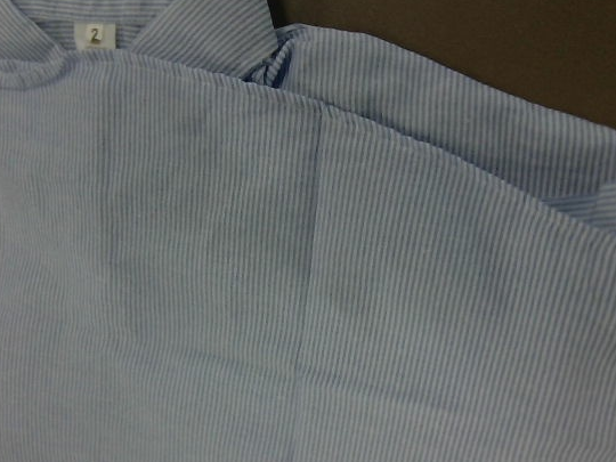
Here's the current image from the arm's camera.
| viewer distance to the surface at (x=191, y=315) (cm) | 27 |
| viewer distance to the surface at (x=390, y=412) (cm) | 25 |
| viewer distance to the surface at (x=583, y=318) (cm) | 22 |
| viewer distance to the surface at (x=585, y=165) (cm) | 21 |
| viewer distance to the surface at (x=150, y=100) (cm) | 25 |
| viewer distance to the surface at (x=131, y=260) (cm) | 27 |
